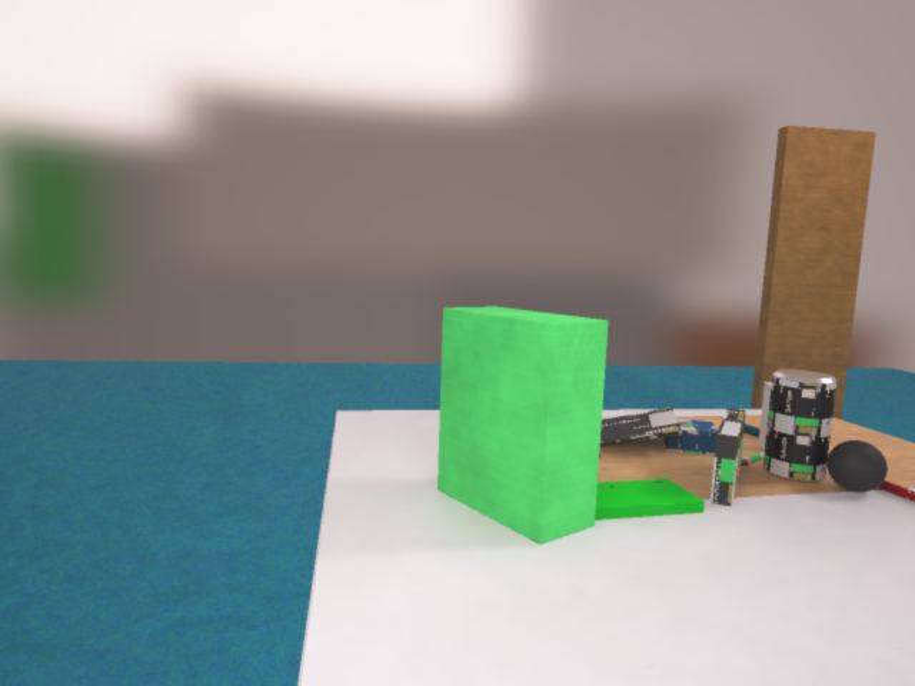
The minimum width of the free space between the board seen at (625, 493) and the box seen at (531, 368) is 0.6 cm.
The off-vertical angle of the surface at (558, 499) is 0 degrees.
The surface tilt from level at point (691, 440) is 90 degrees.
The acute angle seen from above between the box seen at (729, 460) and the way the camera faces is 28 degrees.
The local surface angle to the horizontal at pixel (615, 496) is 0 degrees.
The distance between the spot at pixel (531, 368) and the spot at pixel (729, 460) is 25.4 cm.
